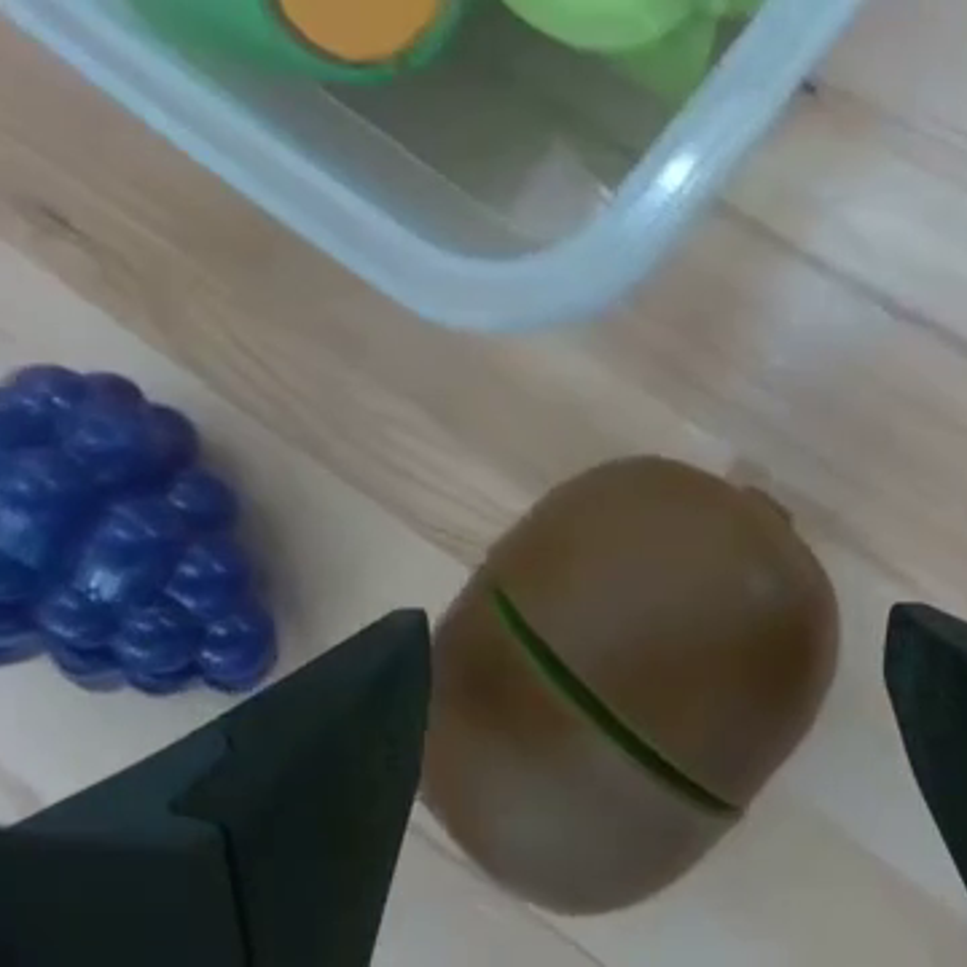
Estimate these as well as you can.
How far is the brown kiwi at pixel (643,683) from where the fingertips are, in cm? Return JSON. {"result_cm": 0.6}
